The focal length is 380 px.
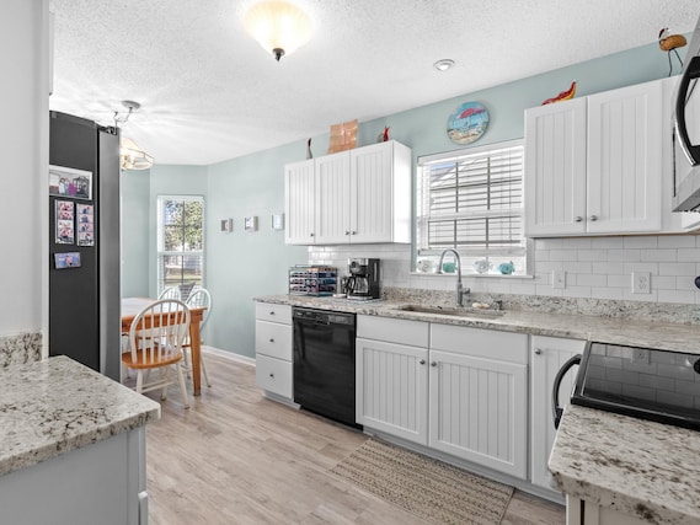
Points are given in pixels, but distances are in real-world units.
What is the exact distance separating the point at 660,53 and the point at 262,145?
345 centimetres

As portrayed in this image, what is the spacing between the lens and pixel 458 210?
3.05 metres

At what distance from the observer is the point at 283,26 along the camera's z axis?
1.87m

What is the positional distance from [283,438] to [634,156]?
2.73m

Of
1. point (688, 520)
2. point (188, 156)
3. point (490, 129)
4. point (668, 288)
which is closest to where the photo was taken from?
point (688, 520)

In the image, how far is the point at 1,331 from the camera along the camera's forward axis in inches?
47.0

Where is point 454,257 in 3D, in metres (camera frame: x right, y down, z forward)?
(0.83, -0.04, 3.03)

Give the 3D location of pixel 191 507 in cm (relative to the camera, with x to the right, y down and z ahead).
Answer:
(-82, 127, 192)

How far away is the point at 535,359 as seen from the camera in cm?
203

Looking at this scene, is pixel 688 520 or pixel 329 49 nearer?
pixel 688 520

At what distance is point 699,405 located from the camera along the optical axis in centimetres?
88

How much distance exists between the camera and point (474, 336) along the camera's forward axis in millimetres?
2220

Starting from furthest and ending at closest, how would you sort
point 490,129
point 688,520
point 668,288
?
point 490,129 → point 668,288 → point 688,520

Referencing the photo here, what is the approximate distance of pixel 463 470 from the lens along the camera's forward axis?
232cm

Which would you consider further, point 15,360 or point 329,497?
point 329,497

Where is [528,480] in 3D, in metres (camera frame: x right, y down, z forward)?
(0.96, 1.17, 2.07)

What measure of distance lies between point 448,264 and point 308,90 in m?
1.73

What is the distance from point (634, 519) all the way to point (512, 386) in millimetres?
1612

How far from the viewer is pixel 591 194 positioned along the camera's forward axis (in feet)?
7.07

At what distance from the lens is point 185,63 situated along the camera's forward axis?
2429 mm

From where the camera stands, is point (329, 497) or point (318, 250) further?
point (318, 250)

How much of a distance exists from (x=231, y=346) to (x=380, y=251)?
2.53m

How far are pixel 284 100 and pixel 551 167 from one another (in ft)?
6.63
